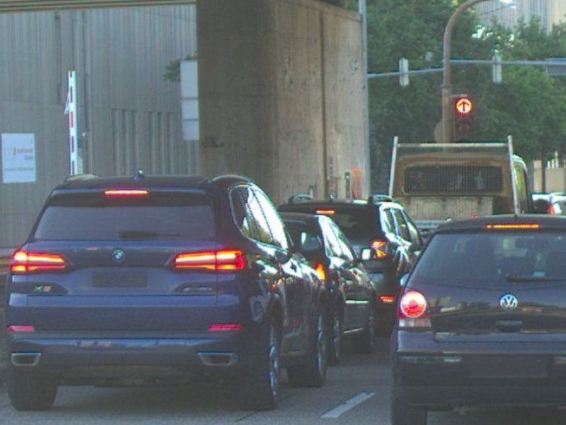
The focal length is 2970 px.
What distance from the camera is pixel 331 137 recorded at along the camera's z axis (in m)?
47.7

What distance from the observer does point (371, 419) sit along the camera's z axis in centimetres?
2023

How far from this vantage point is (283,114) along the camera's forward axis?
4526cm

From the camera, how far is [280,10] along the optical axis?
4527 centimetres

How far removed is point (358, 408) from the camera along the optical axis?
70.4 feet

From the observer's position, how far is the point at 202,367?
21.3 meters

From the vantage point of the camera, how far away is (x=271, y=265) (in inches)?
841

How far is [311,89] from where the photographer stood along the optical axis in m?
46.3

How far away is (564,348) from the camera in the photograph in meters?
18.9
